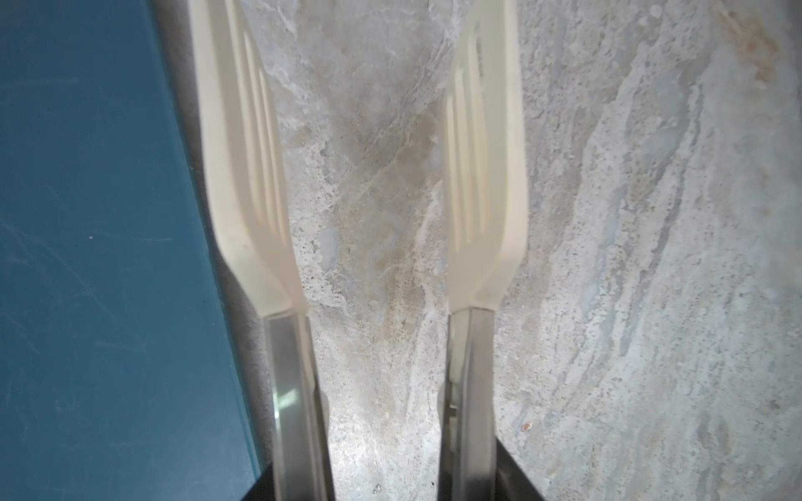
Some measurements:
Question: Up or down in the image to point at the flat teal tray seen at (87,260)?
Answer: up

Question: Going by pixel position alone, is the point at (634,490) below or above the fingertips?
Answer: below

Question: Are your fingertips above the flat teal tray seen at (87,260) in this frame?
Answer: no

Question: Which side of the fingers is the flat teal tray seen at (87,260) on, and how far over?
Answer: 0.135 m to the left

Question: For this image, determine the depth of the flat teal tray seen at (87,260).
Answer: 0.128 m

